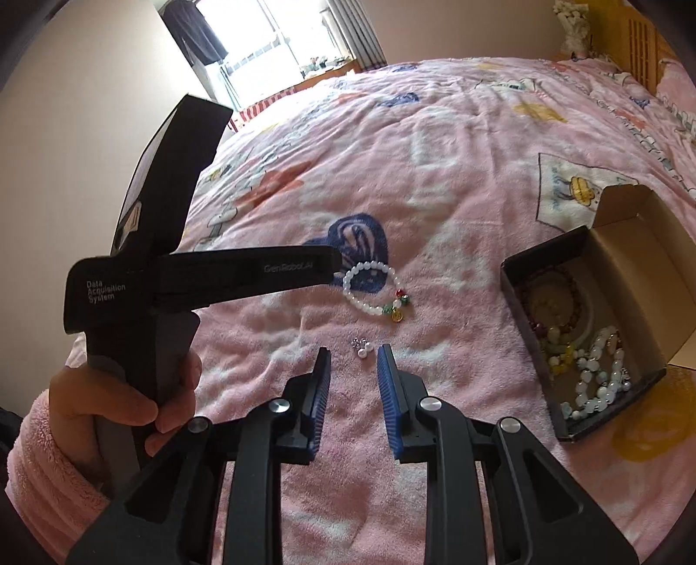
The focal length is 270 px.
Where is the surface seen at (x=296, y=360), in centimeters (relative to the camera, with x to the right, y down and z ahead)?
(-5.3, 7.1, 24.7)

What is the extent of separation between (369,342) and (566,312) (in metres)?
0.179

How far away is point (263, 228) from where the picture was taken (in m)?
0.390

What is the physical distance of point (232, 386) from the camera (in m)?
0.253

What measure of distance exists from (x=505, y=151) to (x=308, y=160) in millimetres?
369

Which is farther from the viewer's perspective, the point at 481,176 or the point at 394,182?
the point at 394,182

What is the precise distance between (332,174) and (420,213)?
18.9 centimetres

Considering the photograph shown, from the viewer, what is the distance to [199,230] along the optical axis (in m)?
0.492

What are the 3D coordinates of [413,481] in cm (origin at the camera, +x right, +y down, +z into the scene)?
(4.4, 13.8, 14.8)

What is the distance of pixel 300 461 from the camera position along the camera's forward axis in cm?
6.7

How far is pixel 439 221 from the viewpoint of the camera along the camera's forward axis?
28.3 centimetres

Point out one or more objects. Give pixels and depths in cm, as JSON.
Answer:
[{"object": "open cardboard box", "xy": [513, 269], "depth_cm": 19.3}]

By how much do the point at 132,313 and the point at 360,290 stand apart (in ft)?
0.731

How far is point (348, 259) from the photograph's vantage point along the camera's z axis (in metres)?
0.302

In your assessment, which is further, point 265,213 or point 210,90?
point 210,90

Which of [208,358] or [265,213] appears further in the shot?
[265,213]

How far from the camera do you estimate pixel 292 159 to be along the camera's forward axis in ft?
1.715

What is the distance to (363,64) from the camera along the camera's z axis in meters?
1.760
